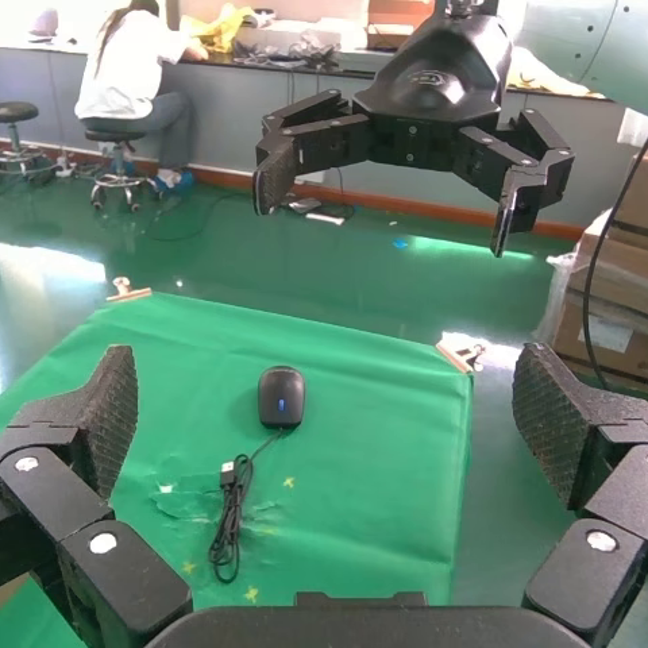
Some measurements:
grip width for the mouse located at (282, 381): 58 millimeters
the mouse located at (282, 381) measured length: 83 millimeters
